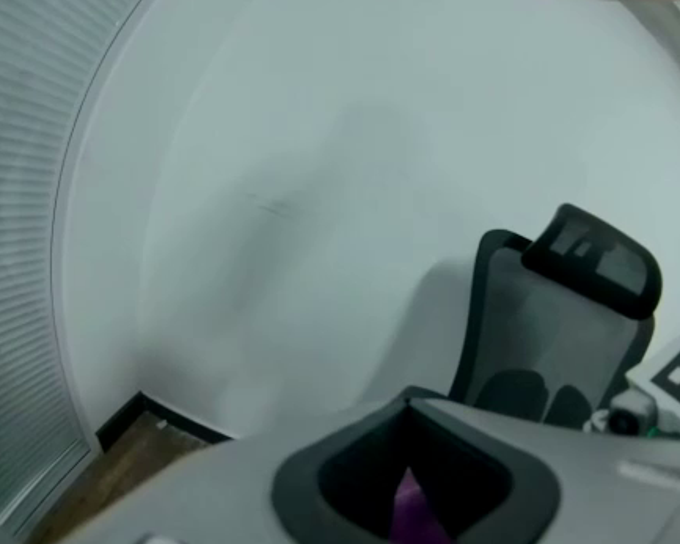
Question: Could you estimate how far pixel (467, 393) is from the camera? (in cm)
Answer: ~44 cm.

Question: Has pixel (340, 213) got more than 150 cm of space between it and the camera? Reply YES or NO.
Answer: NO.

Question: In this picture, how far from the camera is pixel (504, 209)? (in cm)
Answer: ~56 cm.

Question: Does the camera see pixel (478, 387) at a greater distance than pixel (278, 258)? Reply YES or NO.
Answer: NO.

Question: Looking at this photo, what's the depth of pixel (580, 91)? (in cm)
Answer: ~46 cm.

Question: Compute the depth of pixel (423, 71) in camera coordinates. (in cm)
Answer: ~55 cm.

